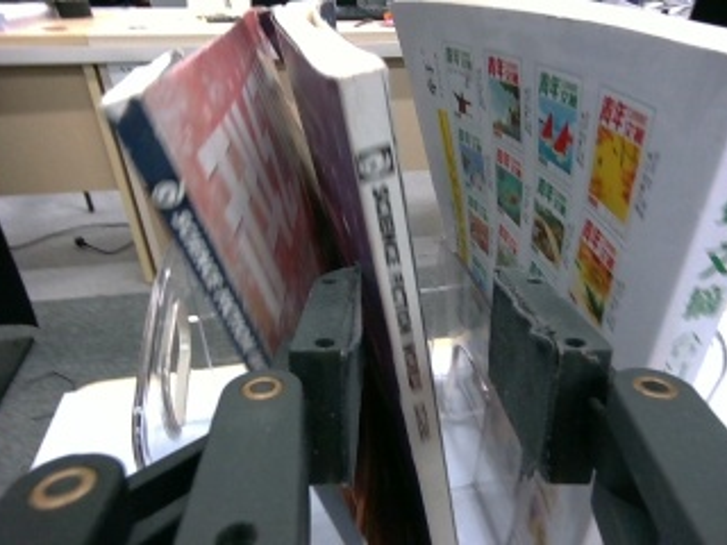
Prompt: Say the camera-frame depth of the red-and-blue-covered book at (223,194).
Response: About 8.9 centimeters.

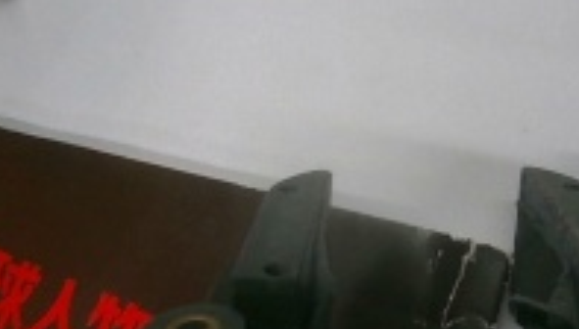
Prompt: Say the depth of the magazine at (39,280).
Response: About 14.9 centimeters.

